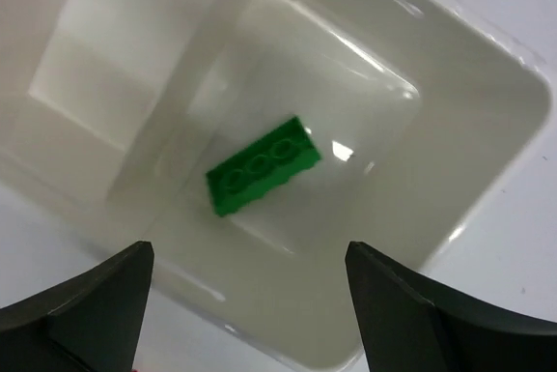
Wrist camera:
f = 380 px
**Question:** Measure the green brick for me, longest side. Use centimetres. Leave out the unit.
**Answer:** 6.5

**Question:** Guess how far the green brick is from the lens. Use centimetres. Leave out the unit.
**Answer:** 20.9

